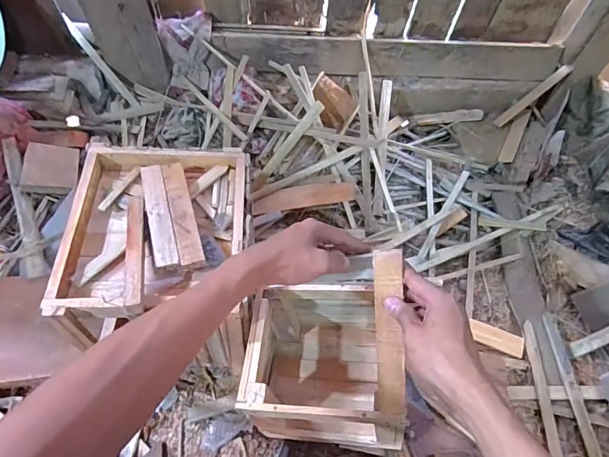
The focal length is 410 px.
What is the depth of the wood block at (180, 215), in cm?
57.0
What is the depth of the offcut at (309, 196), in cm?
90.1
